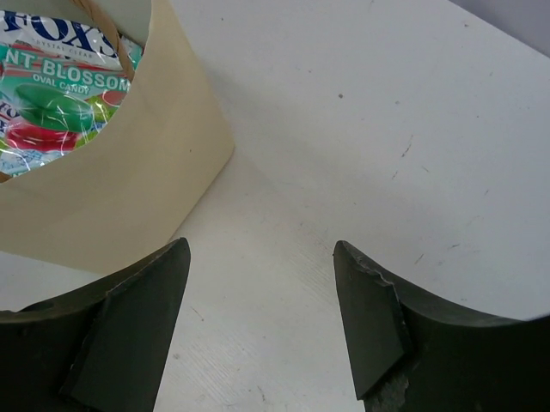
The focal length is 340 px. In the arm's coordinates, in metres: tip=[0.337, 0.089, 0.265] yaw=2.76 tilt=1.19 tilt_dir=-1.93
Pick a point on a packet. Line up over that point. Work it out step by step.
Packet: pixel (64, 81)
Spot straight below the gripper: (279, 289)
Error right in the picture ≈ -0.154 m
Error up in the picture ≈ 0.134 m
Picture right, in the arm's axes = (cos(yaw), sin(yaw)) = (cos(2.76), sin(2.76)) = (-0.928, 0.372)
Picture up, in the arm's axes = (-sin(yaw), cos(yaw)) = (-0.372, -0.928)
Move = error right × picture right + error up × picture up = -0.154 × (-0.928, 0.372) + 0.134 × (-0.372, -0.928) = (0.093, -0.182) m
Goal = tip + move = (0.337, 0.089) + (0.093, -0.182) = (0.430, -0.093) m
Distance to move = √(0.093² + (-0.182)²) = 0.204 m
Already lined up (within 0.02 m)? 0.204 ≥ 0.02, so no
